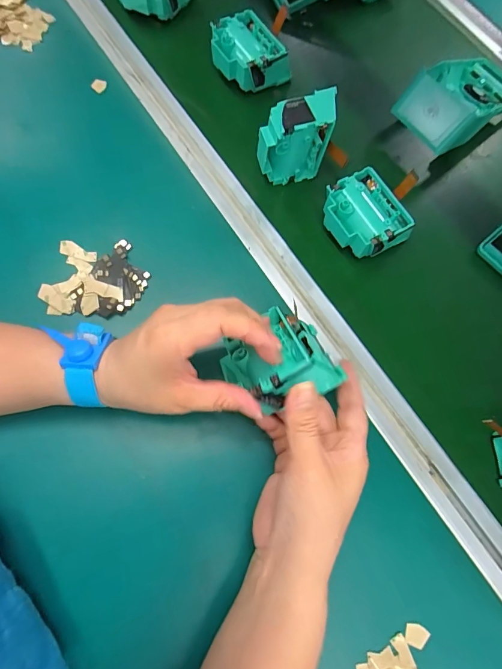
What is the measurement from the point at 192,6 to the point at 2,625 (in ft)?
2.098

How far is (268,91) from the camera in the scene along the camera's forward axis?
0.442 metres

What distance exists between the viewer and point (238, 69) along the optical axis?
40.6 centimetres

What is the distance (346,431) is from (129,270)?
9.32 inches

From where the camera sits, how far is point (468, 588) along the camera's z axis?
0.964 ft

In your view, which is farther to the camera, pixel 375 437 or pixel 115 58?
pixel 115 58

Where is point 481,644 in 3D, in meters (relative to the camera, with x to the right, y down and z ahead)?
(0.172, 0.231, 0.282)

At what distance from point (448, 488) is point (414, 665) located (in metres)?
0.128

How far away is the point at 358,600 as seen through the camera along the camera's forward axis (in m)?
0.288

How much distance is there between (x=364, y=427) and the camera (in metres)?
0.274

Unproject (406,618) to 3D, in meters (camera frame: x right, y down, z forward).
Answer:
(0.117, 0.214, 0.285)

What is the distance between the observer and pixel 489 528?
1.027 ft

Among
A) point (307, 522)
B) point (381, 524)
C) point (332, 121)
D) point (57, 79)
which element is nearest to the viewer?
point (307, 522)

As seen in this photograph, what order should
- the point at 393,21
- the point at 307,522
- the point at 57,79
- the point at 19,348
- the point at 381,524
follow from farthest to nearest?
the point at 393,21 → the point at 57,79 → the point at 381,524 → the point at 19,348 → the point at 307,522

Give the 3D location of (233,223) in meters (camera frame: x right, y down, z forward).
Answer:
(-0.018, -0.111, 0.378)

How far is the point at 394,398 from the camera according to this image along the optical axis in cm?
33.7

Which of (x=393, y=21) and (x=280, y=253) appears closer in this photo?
(x=280, y=253)

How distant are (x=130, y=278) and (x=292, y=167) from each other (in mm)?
199

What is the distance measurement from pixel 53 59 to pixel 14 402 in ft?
1.323

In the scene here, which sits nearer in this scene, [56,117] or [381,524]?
[381,524]

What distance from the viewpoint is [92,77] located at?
0.429m

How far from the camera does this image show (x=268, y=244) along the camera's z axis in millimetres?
377

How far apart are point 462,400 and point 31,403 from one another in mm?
379
